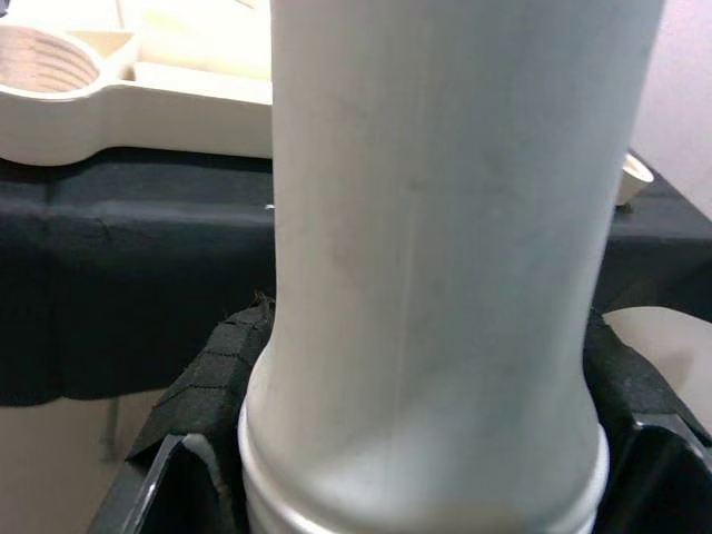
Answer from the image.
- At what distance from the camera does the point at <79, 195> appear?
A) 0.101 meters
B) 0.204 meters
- B) 0.204 meters
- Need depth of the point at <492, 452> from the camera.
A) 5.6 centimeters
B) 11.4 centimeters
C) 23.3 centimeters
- A) 5.6 centimeters
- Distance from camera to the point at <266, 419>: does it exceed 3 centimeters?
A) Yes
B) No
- A) Yes
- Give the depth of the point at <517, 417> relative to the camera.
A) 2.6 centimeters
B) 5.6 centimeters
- B) 5.6 centimeters
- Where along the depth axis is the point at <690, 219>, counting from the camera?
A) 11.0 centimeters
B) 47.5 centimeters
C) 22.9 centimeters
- B) 47.5 centimeters
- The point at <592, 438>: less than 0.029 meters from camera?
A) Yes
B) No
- B) No
